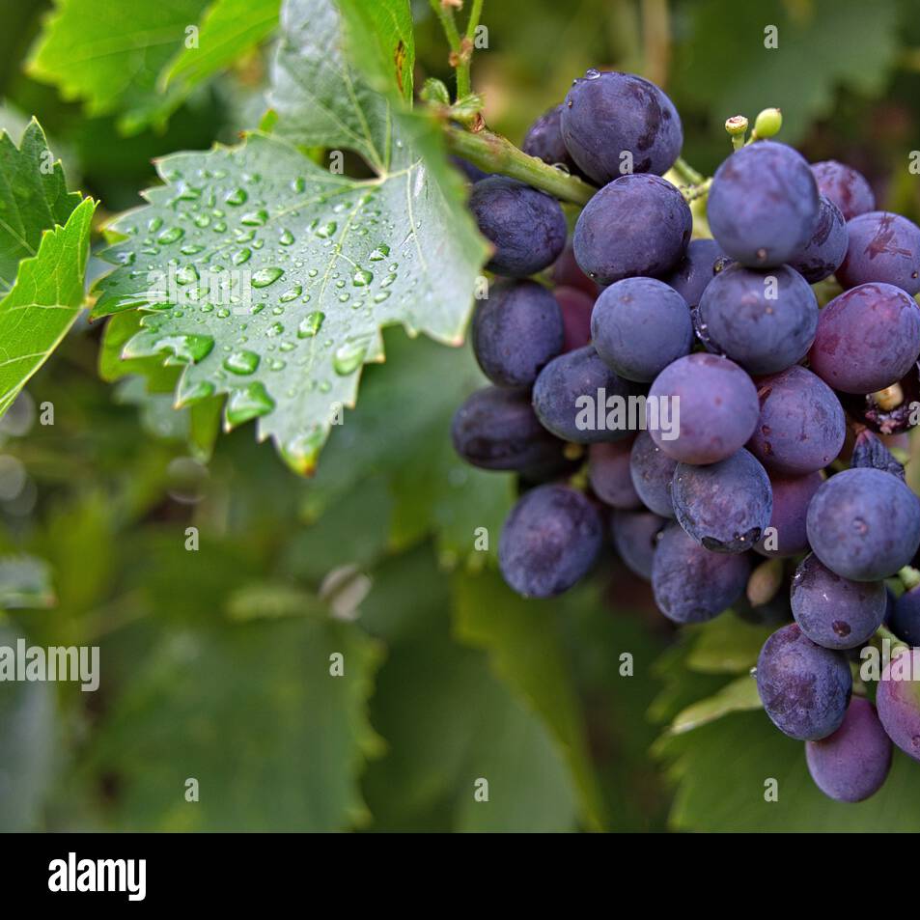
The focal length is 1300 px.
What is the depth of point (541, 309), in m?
0.22
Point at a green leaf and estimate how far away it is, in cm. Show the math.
Pixel: (290, 277)
Endpoints: (98, 315), (478, 236)
Span in pixels = sqrt((478 - 98)^2 + (315 - 236)^2) = 388 px
Physical span ≈ 6.4 cm
Distance = focal length * physical span / span in pixels = 1300 * 6.4 / 388 = 21.4 cm
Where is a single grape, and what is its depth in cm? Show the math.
Pixel: (764, 205)
Endpoints: (754, 267), (770, 141)
Span in pixels = sqrt((770 - 754)^2 + (267 - 141)^2) = 127 px
Physical span ≈ 1.9 cm
Distance = focal length * physical span / span in pixels = 1300 * 1.9 / 127 = 19.4 cm
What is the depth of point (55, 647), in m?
0.40
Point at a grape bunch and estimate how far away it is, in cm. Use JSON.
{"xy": [728, 412], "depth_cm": 19.2}
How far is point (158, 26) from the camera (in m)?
0.29
